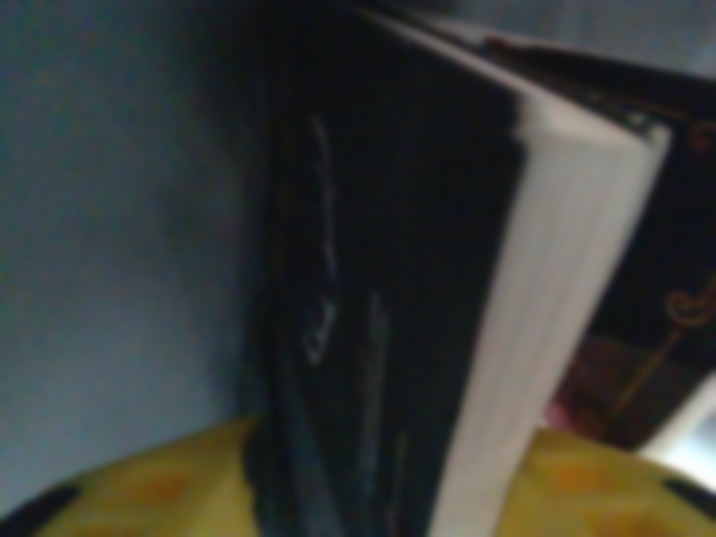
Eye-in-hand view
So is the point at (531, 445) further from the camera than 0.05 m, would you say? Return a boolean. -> True
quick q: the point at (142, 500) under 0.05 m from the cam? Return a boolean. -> False
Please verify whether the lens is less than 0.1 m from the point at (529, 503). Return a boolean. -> True
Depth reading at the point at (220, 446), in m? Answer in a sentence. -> It's roughly 0.075 m from the lens.
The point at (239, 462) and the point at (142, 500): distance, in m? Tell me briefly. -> Roughly 0.016 m in a straight line.
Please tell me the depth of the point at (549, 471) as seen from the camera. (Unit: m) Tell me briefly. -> Approximately 0.067 m.
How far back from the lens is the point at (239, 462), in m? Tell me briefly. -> About 0.074 m from the camera.
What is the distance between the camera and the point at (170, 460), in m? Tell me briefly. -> 0.071 m.
